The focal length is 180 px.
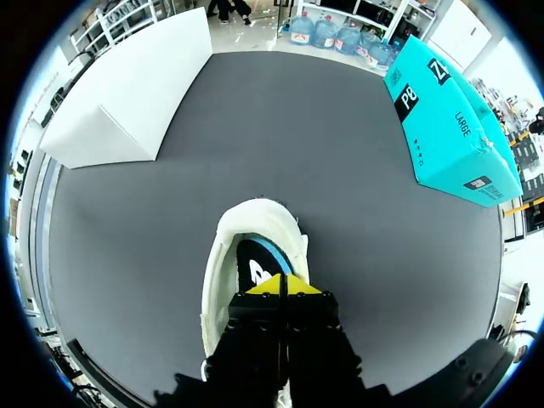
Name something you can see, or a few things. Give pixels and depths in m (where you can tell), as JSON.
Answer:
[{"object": "dark insole", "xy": [253, 266], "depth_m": 0.120}, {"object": "teal shoebox", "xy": [450, 119]}, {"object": "white box", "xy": [128, 94]}]

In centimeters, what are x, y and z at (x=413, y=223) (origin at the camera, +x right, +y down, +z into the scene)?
(19.8, 2.1, 22.2)

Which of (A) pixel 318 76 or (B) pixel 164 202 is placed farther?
(A) pixel 318 76

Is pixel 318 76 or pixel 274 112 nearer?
pixel 274 112

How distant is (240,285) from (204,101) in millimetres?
282

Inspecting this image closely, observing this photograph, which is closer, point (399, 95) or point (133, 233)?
point (133, 233)

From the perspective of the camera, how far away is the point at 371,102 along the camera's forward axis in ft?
0.882

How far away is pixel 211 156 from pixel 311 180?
0.445ft

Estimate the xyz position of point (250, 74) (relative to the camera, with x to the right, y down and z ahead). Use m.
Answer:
(-0.064, -0.252, 0.259)

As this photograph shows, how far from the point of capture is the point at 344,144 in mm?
238

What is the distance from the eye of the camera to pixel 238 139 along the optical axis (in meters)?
0.225

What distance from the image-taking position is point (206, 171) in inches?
8.32

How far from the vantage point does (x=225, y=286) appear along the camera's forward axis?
0.117 m

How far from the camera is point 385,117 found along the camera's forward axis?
263mm

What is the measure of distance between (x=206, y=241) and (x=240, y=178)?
0.086 m

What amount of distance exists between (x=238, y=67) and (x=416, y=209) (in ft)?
1.360

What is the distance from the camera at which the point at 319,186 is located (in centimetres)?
22.0

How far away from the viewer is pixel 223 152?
219 millimetres
